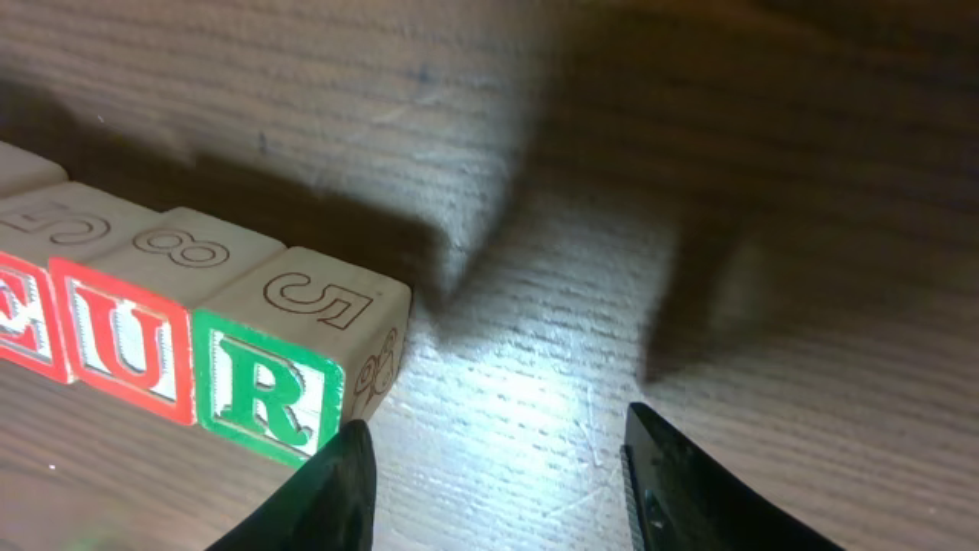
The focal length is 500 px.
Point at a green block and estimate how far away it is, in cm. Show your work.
Pixel: (269, 384)
Edge pixels: (194, 367), (338, 422)
Apparent size = √((338 - 194)² + (422 - 367)²) = 154 px
Real size ≈ 2.8 cm
Distance from the camera = focal length × real size / apparent size = 500 × 2.8 / 154 = 9.1 cm
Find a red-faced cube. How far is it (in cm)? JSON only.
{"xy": [127, 293], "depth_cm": 8.4}
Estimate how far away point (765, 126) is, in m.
0.079
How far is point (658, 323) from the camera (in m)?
0.097
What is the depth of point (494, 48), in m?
0.084
